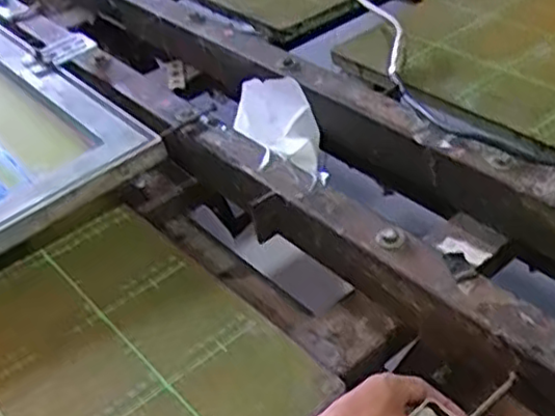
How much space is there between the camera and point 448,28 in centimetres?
89.6

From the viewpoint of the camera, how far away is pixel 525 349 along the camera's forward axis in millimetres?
463

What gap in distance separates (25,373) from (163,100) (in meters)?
0.318

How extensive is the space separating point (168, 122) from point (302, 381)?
0.328 m

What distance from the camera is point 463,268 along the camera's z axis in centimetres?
53.1

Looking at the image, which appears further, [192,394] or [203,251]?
[203,251]

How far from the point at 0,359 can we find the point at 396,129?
394 millimetres

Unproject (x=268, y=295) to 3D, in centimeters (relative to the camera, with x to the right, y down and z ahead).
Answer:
(-0.8, 8.2, 66.9)

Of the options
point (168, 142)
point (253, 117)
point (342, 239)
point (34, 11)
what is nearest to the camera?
point (342, 239)

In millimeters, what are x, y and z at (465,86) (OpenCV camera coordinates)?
(208, -135, 783)

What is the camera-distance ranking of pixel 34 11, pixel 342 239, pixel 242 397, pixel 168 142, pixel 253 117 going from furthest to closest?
1. pixel 34 11
2. pixel 253 117
3. pixel 168 142
4. pixel 342 239
5. pixel 242 397

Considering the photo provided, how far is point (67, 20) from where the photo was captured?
1192mm

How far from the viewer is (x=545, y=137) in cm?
70.3

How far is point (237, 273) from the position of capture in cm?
69.0

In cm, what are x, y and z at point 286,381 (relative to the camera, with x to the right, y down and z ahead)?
(0.7, 12.6, 51.8)

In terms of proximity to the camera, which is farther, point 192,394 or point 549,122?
point 549,122

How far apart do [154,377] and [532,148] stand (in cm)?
42.9

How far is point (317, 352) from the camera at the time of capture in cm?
55.4

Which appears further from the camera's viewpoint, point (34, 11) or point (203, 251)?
point (34, 11)

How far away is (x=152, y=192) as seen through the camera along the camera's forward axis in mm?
725

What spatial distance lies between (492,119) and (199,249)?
1.089 ft

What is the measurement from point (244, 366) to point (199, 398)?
0.135ft

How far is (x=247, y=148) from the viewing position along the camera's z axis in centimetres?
70.7
